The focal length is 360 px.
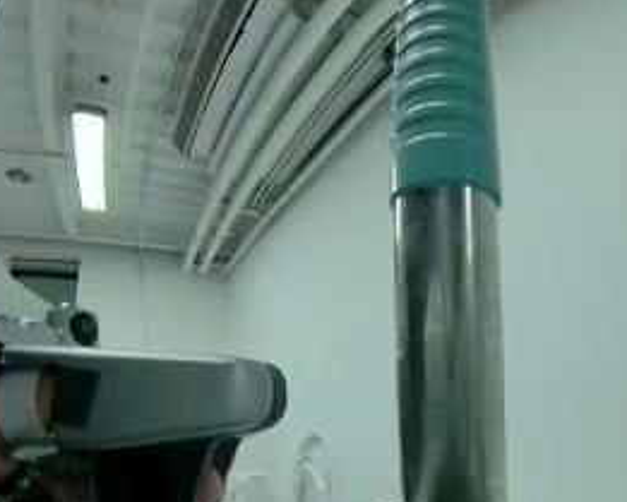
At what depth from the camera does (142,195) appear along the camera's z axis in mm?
3276

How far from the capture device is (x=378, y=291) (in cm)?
157.0

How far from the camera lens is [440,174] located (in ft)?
0.274

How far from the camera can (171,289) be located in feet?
12.659

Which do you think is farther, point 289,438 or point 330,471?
point 289,438

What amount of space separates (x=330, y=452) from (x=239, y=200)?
196.7 centimetres

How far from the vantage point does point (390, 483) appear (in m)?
1.276

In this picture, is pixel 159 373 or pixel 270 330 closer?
pixel 159 373

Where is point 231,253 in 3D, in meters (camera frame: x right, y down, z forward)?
(-0.806, 0.014, 3.866)

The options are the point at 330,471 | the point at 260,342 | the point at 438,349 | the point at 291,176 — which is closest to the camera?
the point at 438,349

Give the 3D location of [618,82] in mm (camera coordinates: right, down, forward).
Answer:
(759, -523, 752)

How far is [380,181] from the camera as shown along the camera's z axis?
5.623 feet

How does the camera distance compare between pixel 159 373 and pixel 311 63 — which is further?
pixel 311 63

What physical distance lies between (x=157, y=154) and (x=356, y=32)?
1.842 m

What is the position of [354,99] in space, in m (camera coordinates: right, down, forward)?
(0.176, -0.790, 1.943)

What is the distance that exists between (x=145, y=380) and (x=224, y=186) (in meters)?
2.569

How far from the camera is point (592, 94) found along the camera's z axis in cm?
82.3

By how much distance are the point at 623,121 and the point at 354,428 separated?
1.598 meters

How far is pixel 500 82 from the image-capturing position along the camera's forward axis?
1.158m

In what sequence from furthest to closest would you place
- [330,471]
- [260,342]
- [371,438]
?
[260,342] > [371,438] > [330,471]

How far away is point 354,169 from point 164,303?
261.8 centimetres

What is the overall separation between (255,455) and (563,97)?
316.1 centimetres

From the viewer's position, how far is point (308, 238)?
234.2cm
